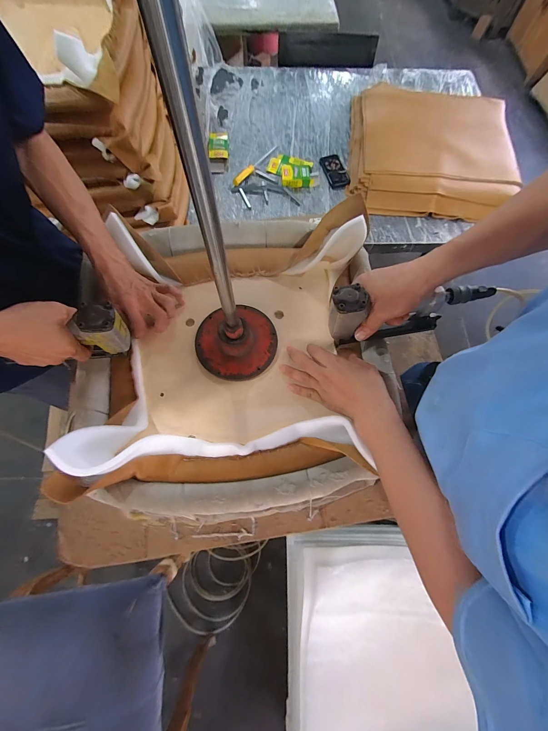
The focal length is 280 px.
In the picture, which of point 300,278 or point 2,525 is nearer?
point 300,278

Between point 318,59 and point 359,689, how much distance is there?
8.069 feet

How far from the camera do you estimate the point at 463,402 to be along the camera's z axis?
280 mm

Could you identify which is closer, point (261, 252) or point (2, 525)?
point (261, 252)

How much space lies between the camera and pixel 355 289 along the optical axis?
40.2cm

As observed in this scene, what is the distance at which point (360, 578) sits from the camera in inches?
34.74

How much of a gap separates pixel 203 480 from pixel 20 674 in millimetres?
690

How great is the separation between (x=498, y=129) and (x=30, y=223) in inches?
63.81

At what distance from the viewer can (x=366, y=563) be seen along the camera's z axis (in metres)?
0.894

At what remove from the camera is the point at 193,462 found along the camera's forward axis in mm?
444

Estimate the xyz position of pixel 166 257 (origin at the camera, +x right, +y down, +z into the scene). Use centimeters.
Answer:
(-21.8, -21.7, 56.6)

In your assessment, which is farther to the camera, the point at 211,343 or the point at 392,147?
the point at 392,147

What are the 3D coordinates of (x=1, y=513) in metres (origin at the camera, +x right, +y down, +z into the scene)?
(-1.301, 0.703, 1.336)

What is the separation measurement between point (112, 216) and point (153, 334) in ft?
0.738

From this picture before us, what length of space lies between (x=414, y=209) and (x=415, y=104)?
0.500 metres

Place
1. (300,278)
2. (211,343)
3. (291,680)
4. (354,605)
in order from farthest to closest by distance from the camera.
(291,680)
(354,605)
(300,278)
(211,343)

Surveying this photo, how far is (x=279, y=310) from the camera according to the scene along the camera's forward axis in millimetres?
541

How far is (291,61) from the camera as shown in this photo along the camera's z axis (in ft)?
4.840

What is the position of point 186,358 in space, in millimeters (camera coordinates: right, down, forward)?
(-157, -13, 507)

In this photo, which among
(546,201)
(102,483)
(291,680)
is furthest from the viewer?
(291,680)

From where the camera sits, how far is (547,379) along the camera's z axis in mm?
197

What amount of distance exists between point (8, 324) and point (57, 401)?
46.4cm

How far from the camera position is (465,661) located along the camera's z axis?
0.227 metres
